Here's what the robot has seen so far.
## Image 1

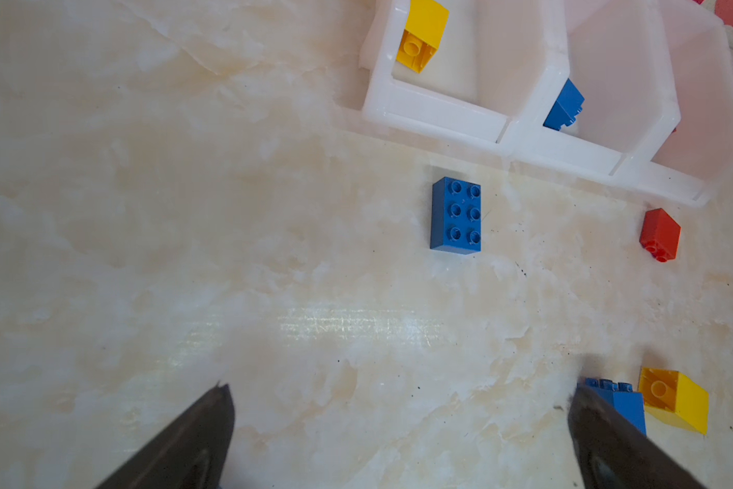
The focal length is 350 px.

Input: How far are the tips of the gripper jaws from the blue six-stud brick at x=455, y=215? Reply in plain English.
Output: approx 163 mm
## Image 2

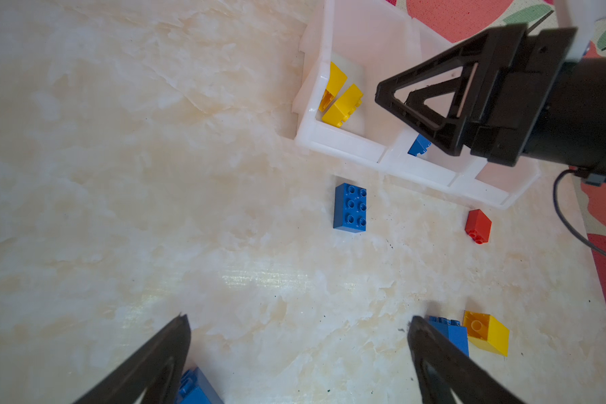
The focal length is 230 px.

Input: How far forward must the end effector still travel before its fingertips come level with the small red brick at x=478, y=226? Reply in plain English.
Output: 227 mm along the approach axis.
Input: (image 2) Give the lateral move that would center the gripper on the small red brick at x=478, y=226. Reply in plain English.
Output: Approximately 280 mm to the right.
